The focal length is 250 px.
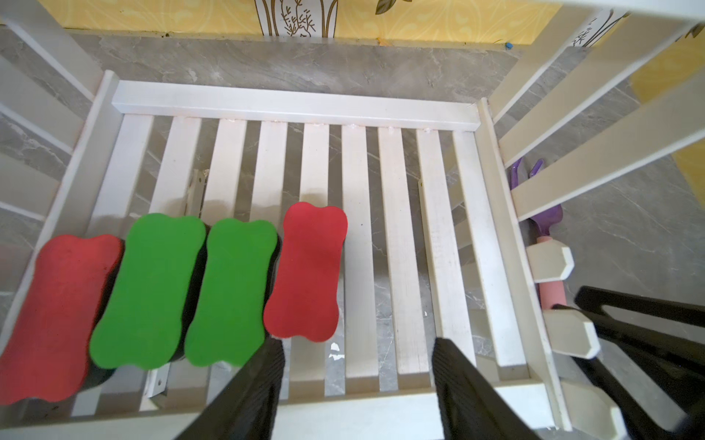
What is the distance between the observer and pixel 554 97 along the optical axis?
149mm

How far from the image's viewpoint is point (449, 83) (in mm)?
414

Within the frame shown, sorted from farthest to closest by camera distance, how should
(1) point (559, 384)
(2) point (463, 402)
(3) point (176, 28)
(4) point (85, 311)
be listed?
(3) point (176, 28)
(1) point (559, 384)
(4) point (85, 311)
(2) point (463, 402)

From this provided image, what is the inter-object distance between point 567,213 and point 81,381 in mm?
500

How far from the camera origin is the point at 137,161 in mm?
164

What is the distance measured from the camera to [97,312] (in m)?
0.118

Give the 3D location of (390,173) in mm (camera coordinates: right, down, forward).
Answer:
(28, -29, 187)

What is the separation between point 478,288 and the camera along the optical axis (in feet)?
0.558

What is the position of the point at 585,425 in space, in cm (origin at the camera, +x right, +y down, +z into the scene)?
(11.9, 10.3, 12.6)

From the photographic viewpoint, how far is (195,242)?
0.134 meters

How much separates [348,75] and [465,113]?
247 millimetres

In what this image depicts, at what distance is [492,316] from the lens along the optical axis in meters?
0.159

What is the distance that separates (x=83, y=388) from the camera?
0.362 feet

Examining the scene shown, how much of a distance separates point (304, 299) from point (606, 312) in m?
0.213

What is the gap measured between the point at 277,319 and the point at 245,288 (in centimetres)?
2.3

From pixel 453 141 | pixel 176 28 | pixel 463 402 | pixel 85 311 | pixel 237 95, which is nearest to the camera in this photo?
pixel 463 402

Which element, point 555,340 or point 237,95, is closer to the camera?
point 555,340

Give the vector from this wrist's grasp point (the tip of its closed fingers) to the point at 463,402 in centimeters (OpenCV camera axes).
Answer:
(3.2, 0.2, -2.3)

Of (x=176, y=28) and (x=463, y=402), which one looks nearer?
(x=463, y=402)

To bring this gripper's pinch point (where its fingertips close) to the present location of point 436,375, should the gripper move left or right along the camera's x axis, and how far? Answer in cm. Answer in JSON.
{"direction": "right", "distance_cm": 3.0}

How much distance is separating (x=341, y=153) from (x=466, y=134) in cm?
11.0

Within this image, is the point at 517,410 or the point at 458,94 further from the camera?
the point at 458,94

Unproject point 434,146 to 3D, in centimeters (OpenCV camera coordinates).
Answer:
(6.6, -5.1, 20.1)

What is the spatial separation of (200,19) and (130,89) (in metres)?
0.310

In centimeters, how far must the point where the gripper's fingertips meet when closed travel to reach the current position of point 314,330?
3.6

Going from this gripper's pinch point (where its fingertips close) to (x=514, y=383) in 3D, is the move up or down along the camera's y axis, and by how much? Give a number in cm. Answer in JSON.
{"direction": "down", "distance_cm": 4.2}

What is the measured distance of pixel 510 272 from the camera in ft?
0.548
